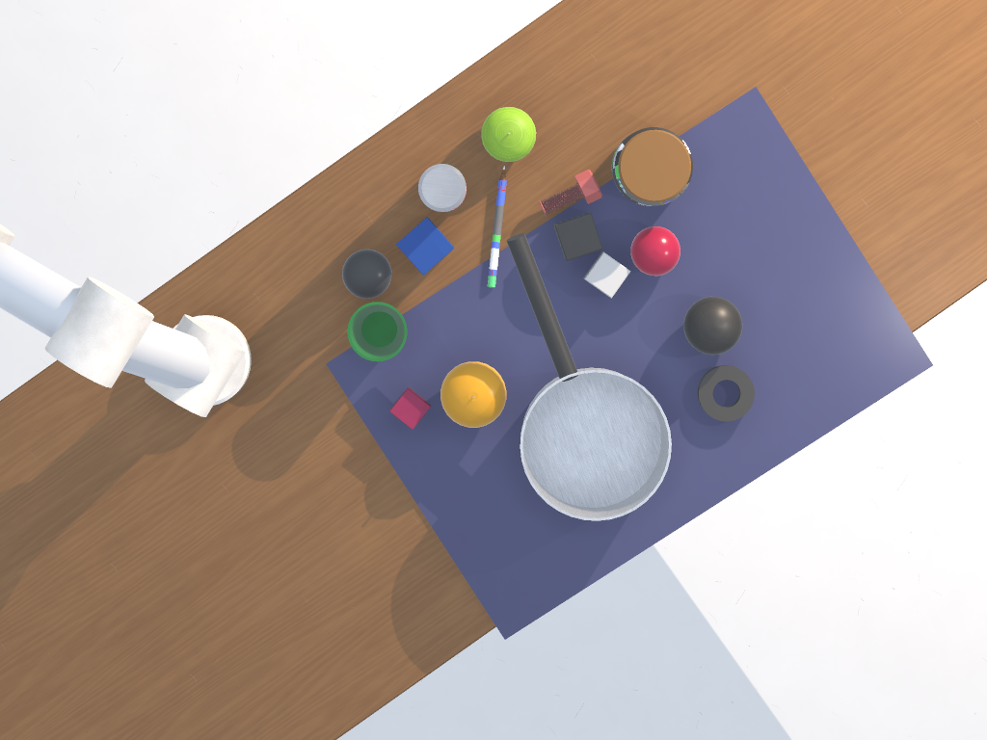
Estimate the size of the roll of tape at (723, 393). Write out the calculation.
Physical size ≈ 6.4 cm
Opposite edges: (698, 393), (754, 393)
Size in pixels = 754 - 698 = 56 px
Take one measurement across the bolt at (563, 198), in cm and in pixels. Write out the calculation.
Physical size ≈ 6.8 cm
Opposite edges: (542, 209), (596, 182)
Size in pixels = sqrt((596 - 542)^2 + (209 - 182)^2) = 60 px
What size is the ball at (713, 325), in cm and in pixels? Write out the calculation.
Physical size ≈ 6.5 cm
Opposite edges: (683, 325), (741, 325)
Size in pixels = 741 - 683 = 58 px
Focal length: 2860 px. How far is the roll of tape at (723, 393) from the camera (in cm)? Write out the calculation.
Distance = focal length * physical size / size in pixels = 2860 * 6.4 / 56 = 326.9 cm
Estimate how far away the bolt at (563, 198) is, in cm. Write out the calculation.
Distance = focal length * physical size / size in pixels = 2860 * 6.8 / 60 = 324.1 cm
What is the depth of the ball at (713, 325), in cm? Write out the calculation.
Distance = focal length * physical size / size in pixels = 2860 * 6.5 / 58 = 320.5 cm
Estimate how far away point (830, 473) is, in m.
3.96
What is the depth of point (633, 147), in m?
3.19
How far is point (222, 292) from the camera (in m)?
3.29
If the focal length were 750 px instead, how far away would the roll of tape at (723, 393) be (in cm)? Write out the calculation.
Distance = focal length * physical size / size in pixels = 750 * 6.4 / 56 = 85.7 cm
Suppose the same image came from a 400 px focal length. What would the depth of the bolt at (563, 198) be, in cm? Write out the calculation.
Distance = focal length * physical size / size in pixels = 400 * 6.8 / 60 = 45.3 cm
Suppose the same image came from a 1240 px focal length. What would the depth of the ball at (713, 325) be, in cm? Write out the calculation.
Distance = focal length * physical size / size in pixels = 1240 * 6.5 / 58 = 139.0 cm
